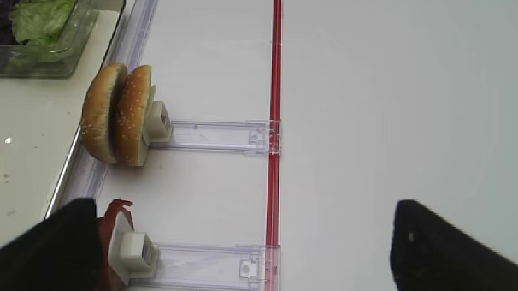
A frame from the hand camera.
[request] Determine whether the red strip is within 30 centimetres of the end-effector fingertips. (Y/N)
[reply] Y
